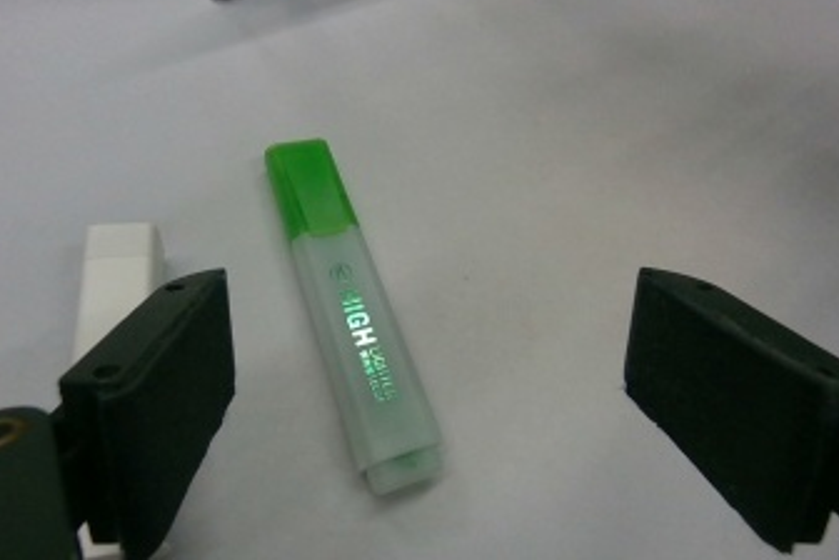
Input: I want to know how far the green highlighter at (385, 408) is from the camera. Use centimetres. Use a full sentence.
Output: The green highlighter at (385, 408) sits 15.3 centimetres from the camera.
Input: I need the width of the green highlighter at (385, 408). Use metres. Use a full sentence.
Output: Width-wise, the green highlighter at (385, 408) comes in at 0.023 metres.
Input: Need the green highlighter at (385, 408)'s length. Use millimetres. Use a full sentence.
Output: The longest measurement of the green highlighter at (385, 408) is around 119 millimetres.
